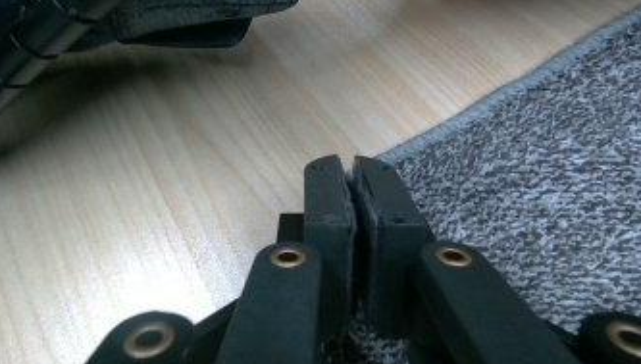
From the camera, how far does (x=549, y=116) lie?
131mm

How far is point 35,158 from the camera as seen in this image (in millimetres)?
127

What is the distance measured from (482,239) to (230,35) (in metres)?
0.10

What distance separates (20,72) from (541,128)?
0.15 metres

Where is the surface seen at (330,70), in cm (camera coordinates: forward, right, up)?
(14.0, 0.3, 3.8)

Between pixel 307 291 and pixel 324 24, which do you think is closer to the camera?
pixel 307 291

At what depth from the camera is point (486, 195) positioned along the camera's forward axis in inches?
4.71

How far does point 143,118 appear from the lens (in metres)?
0.13

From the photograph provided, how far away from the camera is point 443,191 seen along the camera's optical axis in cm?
11.8

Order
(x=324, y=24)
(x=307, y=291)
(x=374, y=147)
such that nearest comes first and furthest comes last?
(x=307, y=291), (x=374, y=147), (x=324, y=24)

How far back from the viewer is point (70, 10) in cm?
9.2

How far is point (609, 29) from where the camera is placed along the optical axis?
5.74 inches

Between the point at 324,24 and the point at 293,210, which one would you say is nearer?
the point at 293,210

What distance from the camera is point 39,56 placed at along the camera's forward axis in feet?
0.32

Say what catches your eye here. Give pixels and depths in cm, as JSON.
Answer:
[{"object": "towel", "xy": [578, 172], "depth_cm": 12.2}]

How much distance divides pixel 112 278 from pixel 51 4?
0.225ft

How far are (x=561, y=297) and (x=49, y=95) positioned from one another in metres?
0.16

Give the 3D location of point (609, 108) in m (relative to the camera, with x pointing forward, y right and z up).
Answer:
(0.131, 0.090, 0.023)
